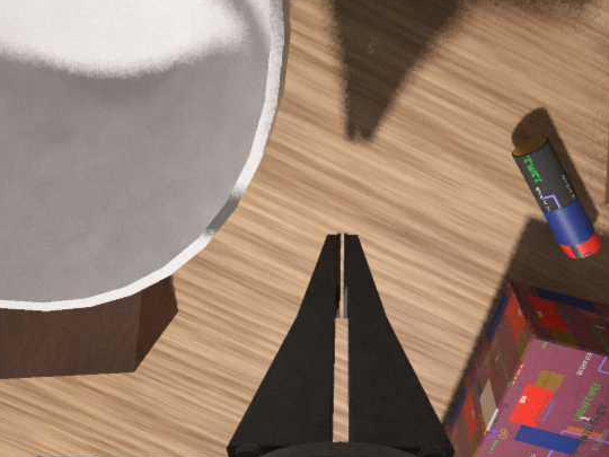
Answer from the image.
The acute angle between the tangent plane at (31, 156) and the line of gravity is 40 deg.
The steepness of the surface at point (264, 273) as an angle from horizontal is 0 deg.
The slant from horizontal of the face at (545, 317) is 90 deg.
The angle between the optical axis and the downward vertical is 29 deg.
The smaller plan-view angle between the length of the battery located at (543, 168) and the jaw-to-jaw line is 57 deg.
